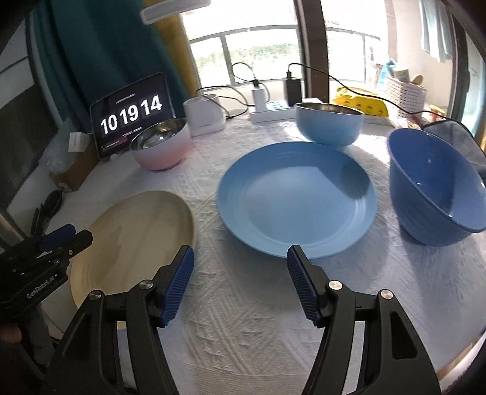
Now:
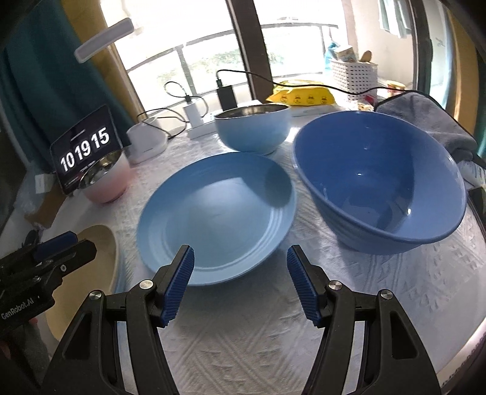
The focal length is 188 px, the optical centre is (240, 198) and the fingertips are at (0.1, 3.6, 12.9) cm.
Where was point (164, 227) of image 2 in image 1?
[243, 201]
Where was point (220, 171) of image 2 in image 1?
[297, 157]
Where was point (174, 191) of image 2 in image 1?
[250, 168]
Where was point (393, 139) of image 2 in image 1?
[443, 159]
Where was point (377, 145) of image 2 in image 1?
[432, 162]
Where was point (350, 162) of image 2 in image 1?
[413, 172]
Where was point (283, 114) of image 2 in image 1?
[359, 119]
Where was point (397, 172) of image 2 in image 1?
[442, 187]
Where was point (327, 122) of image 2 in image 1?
[403, 135]
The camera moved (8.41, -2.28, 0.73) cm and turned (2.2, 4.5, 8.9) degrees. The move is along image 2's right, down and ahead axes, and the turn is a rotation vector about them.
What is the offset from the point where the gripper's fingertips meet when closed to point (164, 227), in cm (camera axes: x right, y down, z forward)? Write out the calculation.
Same point in image 1: (243, 201)
Lens distortion: too large to triangulate
Estimated depth ≈ 22.8 cm
Right of the camera ≈ -9.9 cm
Down from the camera ≈ 3.8 cm
Offset = (right, down, depth) − fingertips = (-9.9, 3.8, 22.8) − (0.1, 3.6, 12.9) = (-10.0, 0.2, 9.9) cm
Would the fingertips close on that exact spot? no
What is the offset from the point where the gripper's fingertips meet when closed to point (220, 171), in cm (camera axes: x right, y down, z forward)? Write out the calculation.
Same point in image 1: (297, 157)
Lens distortion: small
Corrected for the turn = (297, 157) rotated by (-2.2, -4.5, -8.9) degrees = (275, 158)
Shift in x = 275 − 220 = 55 px
Pixels from centre = 275 − 240 = 35 px
Depth = (focal length × move right − pixels from centre × move ahead) / shift = (188 × 8.41 − 35 × 0.73) / 55 = (1581.08 − 25.55) / 55 = 1555.53 / 55 = 28.3 cm
Right of the camera ≈ -3.0 cm
Down from the camera ≈ -4.2 cm
Offset = (right, down, depth) − fingertips = (-3.0, -4.2, 28.3) − (0.1, 3.6, 12.9) = (-3.1, -7.8, 15.4) cm
Would the fingertips close on that exact spot? no
